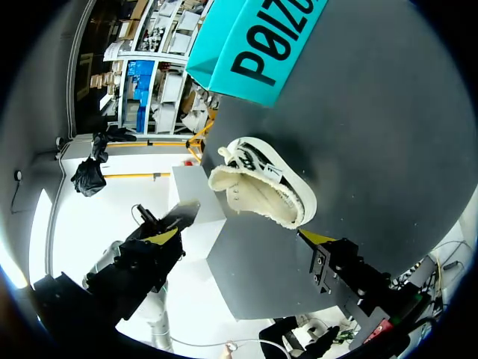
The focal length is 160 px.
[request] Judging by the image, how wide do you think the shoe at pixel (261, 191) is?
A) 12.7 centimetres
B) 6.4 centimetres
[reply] A
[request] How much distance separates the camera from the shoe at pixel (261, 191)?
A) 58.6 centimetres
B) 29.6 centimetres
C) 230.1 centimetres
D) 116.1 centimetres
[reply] B
